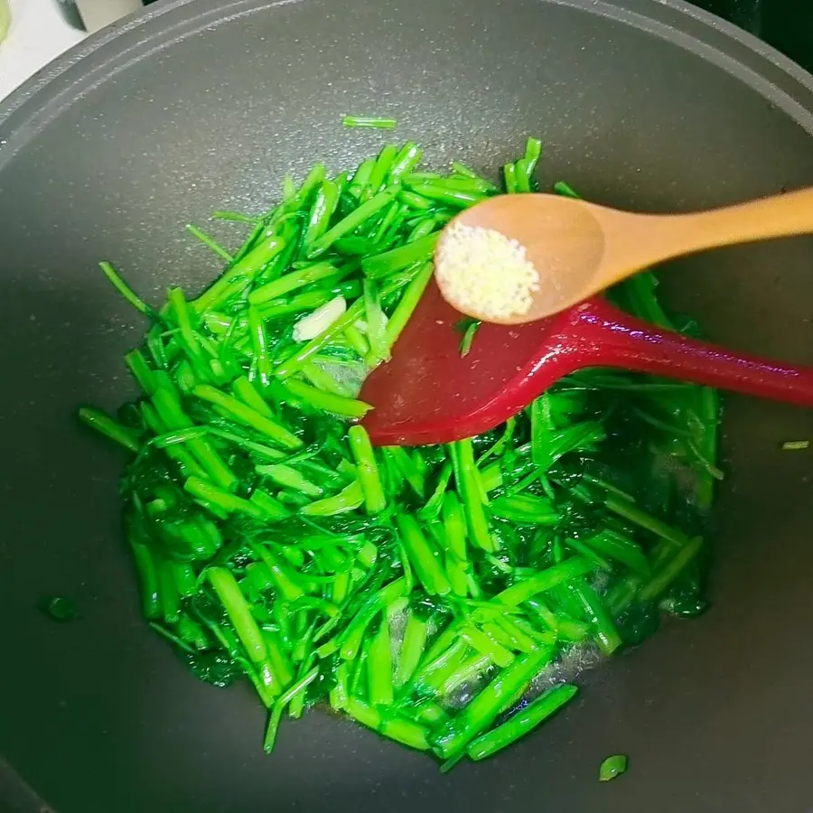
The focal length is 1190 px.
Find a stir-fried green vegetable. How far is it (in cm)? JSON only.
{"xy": [391, 524], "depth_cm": 41.6}
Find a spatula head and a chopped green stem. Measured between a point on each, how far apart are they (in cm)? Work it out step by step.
Spatula head: at (456, 380), depth ≈ 41.1 cm
Chopped green stem: at (490, 703), depth ≈ 40.0 cm
Difference in the image plane ≈ 11.0 cm
Depth difference = 41.1 - 40.0 = 1.1 cm
Distance = √(difference in the image plane² + depth difference²) = √(11.0² + 1.1²) = 11.1 cm
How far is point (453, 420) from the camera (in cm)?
40.4
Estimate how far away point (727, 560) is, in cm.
40.6
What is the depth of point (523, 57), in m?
0.42
